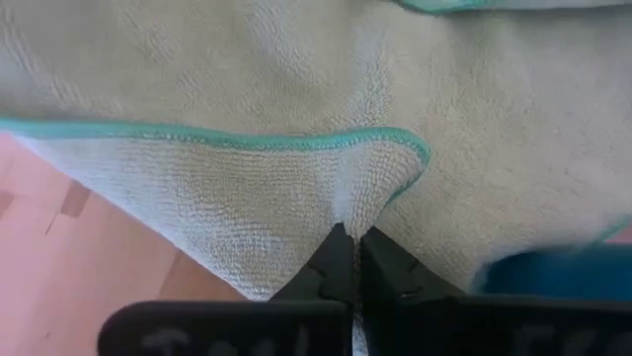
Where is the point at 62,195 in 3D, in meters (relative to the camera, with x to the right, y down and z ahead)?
(-0.108, 0.007, 0.134)

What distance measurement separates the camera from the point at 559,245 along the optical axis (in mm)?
122

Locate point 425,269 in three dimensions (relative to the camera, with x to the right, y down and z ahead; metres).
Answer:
(0.024, 0.020, 0.072)

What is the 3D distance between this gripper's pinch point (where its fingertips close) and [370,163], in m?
0.03

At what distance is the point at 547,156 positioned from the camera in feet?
0.44

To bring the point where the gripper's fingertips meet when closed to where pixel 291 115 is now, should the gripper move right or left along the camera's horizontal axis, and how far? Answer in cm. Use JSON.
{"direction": "left", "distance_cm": 2.2}

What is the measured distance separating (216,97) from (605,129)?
16.9 centimetres

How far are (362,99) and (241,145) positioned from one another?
5.3 cm

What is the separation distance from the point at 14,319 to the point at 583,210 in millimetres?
230

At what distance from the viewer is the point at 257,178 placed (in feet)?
0.40

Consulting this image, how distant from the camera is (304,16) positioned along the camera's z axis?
0.462ft

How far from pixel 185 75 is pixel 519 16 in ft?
0.50

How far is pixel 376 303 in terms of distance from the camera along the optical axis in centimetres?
7.3

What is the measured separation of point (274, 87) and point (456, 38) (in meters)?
0.09

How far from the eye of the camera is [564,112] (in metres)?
0.14

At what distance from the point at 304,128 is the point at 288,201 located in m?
0.03

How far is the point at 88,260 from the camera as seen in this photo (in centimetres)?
13.1

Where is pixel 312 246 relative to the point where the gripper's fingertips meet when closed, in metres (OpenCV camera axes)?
(-0.013, 0.005, 0.006)

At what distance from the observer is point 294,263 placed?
0.374ft

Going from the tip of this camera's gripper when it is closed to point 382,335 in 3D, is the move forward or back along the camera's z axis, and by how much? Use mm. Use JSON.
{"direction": "back", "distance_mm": 39}

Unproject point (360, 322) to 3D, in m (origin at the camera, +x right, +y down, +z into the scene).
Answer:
(0.011, 0.039, 0.088)

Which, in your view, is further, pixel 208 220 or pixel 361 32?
pixel 361 32

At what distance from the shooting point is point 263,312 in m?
0.04

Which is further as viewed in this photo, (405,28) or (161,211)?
(405,28)
